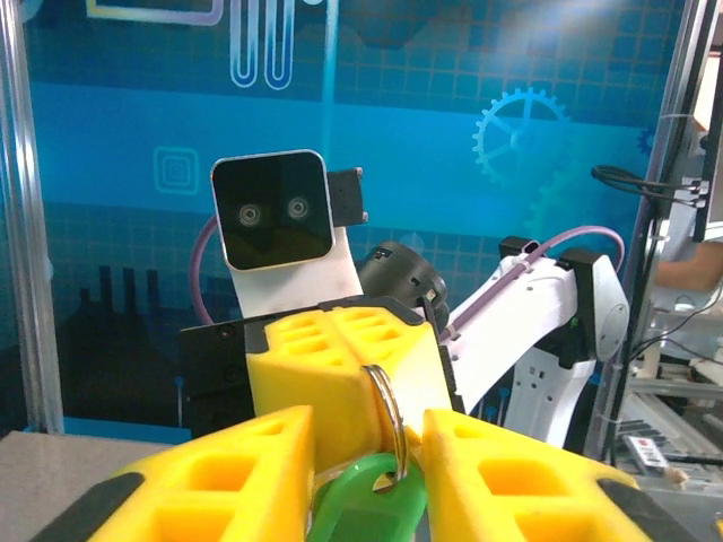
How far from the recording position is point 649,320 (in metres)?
0.707

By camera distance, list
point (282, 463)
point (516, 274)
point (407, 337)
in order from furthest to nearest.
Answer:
point (516, 274) > point (407, 337) > point (282, 463)

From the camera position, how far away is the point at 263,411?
10.1 centimetres

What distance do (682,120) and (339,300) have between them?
2.334ft

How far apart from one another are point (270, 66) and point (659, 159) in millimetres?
609

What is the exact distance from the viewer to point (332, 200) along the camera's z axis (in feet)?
0.564

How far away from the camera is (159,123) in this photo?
70.1cm

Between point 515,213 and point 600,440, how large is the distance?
43.1 centimetres

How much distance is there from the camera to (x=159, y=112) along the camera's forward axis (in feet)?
2.284

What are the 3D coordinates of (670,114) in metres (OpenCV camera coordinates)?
(0.457, -0.230, 0.643)

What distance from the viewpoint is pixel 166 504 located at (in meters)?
0.058

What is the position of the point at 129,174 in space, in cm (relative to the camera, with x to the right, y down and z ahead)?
(-38.5, -15.9, 72.4)

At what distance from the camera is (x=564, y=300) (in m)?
0.364

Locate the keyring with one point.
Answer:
[385, 409]

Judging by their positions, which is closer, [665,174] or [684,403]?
[665,174]

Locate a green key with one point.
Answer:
(364, 497)

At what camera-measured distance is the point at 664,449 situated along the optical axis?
33.33 inches

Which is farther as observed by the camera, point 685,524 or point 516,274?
point 685,524

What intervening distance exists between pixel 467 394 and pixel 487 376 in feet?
0.080
